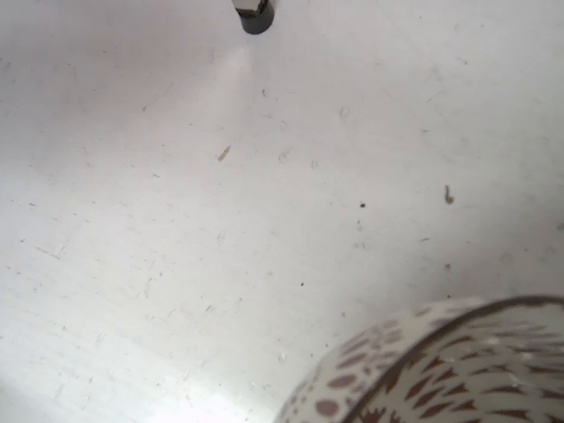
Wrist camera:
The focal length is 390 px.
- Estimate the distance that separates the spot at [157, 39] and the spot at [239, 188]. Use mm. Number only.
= 89
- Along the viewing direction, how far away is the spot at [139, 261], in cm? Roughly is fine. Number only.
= 18
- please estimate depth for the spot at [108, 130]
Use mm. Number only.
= 203
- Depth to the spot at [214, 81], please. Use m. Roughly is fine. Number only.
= 0.19
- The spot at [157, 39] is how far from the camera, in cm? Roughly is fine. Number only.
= 21
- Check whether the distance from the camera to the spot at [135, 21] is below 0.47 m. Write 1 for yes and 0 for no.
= 1
